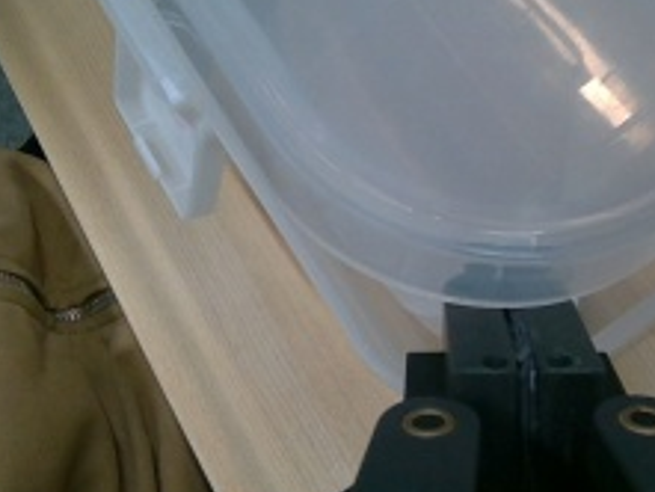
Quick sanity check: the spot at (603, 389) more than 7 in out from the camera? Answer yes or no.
no
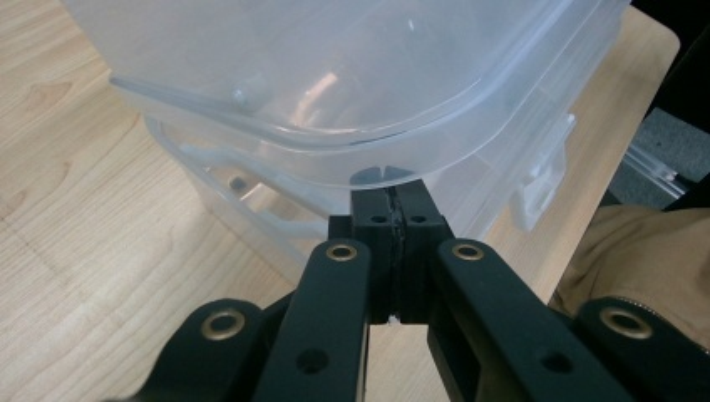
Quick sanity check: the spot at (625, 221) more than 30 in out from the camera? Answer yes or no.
no
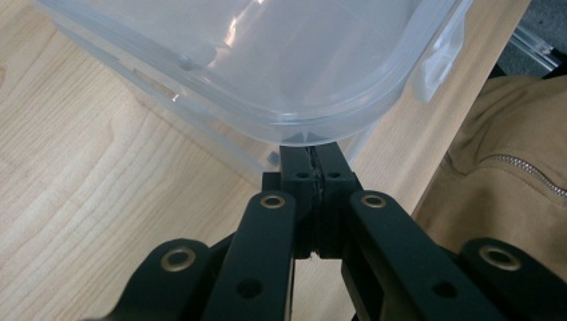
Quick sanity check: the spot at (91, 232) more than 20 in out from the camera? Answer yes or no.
no
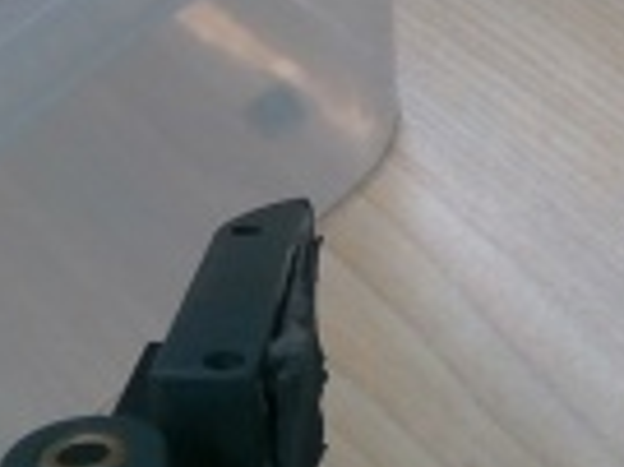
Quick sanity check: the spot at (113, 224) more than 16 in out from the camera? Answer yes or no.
no
